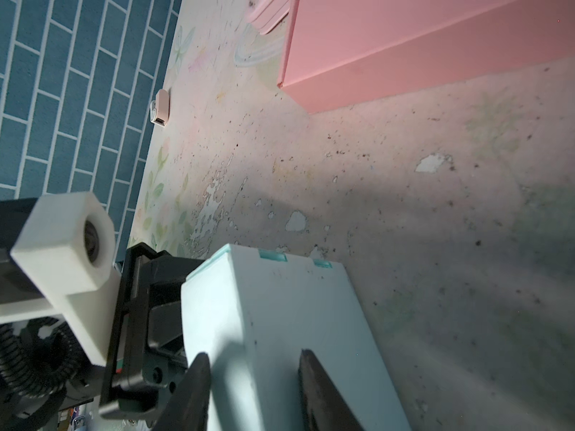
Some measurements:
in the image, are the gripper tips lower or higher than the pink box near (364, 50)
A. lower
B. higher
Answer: A. lower
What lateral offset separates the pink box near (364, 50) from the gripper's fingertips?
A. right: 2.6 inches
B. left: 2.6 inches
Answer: A. right: 2.6 inches
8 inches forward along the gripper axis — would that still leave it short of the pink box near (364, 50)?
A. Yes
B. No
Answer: B. No
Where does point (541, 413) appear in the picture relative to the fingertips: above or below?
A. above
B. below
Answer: B. below
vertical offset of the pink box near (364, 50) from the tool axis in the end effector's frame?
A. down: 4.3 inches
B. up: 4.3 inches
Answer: B. up: 4.3 inches
